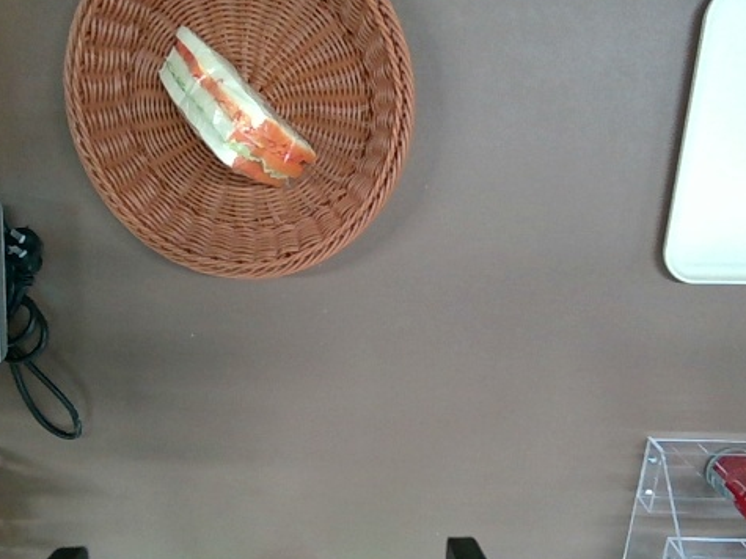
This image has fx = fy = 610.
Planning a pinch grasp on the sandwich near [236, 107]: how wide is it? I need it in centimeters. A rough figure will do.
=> Approximately 6 centimeters.
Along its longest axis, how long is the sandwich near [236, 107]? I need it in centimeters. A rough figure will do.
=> Maybe 15 centimeters.
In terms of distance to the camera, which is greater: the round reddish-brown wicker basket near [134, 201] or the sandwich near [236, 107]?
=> The round reddish-brown wicker basket, by depth.
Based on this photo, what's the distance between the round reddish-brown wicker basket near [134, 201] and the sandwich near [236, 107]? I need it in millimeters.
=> Somewhere around 150 millimeters.
